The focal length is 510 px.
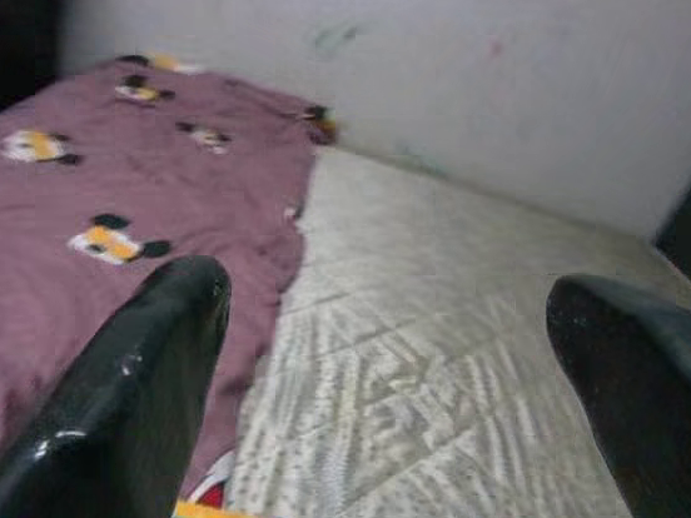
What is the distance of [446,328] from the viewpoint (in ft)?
2.695

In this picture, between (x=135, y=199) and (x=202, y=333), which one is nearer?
(x=202, y=333)

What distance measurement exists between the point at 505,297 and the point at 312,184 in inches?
18.83

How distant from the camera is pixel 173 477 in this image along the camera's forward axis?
7.8cm

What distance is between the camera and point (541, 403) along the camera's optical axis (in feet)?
2.401

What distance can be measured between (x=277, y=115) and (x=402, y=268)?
0.596 meters

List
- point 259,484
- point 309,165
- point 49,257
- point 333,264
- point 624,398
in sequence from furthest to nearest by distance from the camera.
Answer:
1. point 309,165
2. point 333,264
3. point 49,257
4. point 259,484
5. point 624,398

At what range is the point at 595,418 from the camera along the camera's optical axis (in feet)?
0.280

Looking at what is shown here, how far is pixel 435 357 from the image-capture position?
0.750 metres

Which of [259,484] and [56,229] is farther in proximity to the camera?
[56,229]

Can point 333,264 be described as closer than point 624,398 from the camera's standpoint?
No

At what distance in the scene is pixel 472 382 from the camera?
2.387 feet

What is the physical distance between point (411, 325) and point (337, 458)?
0.953 feet

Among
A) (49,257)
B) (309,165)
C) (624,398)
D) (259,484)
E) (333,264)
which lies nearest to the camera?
(624,398)

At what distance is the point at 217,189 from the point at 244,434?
521mm

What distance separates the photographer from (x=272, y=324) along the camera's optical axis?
0.696 metres

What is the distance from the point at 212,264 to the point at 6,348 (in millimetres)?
542

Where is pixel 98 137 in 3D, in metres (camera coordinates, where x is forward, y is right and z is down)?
(0.970, -0.467, -0.231)

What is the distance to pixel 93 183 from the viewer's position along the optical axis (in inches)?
33.25

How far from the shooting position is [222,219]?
859 millimetres

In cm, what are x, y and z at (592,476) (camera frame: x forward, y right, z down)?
(63.8, 31.3, 27.5)

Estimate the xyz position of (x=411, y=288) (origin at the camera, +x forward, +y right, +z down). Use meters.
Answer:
(0.893, 0.114, 0.051)

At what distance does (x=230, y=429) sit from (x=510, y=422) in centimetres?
37.4
